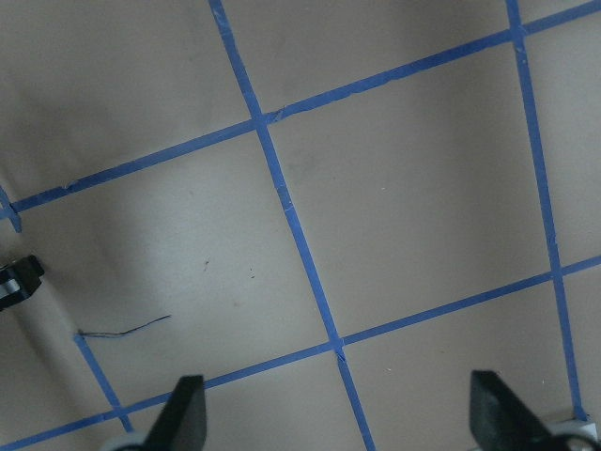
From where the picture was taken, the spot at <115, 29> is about 36.5 centimeters away.
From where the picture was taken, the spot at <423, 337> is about 46.5 centimeters away.
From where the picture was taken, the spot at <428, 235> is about 43.1 centimeters away.
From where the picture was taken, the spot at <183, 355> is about 45.8 centimeters away.
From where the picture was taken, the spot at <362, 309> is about 45.2 centimeters away.
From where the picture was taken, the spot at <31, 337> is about 44.4 centimeters away.
